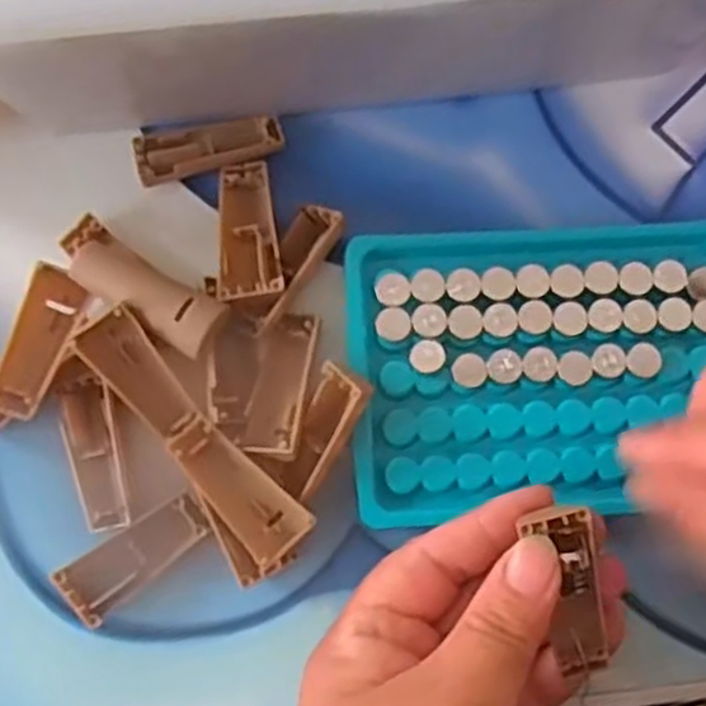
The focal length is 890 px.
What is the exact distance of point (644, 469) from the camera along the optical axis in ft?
0.775

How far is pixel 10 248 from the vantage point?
1.039 feet

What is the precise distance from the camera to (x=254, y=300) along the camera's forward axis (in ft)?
0.963

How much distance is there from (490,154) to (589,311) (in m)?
0.070

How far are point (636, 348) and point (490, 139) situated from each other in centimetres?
9.3

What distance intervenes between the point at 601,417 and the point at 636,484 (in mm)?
53

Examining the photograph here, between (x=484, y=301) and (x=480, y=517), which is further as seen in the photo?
(x=484, y=301)

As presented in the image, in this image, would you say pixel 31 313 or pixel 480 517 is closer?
pixel 480 517

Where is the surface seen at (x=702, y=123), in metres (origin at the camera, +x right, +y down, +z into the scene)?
(0.125, -0.082, 0.319)

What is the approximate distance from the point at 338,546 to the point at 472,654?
0.072 meters

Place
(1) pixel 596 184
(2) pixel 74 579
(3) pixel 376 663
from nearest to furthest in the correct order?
1. (3) pixel 376 663
2. (2) pixel 74 579
3. (1) pixel 596 184

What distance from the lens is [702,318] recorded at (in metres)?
0.291

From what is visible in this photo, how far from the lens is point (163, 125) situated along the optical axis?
31.7 cm

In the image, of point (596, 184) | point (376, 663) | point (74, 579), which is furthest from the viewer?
point (596, 184)

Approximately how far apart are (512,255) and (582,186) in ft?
0.127

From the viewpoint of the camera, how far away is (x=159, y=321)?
0.924 feet

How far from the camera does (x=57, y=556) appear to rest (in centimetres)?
29.1

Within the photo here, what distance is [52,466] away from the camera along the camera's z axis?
0.297m

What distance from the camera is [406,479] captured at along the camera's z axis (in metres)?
0.288

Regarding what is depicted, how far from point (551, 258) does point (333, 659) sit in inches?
6.07

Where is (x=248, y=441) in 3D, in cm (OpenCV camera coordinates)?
(-3.4, 2.8, 28.7)

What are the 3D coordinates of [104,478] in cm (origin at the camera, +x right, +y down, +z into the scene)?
(-8.0, 4.1, 29.1)

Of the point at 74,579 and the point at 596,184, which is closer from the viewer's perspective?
the point at 74,579
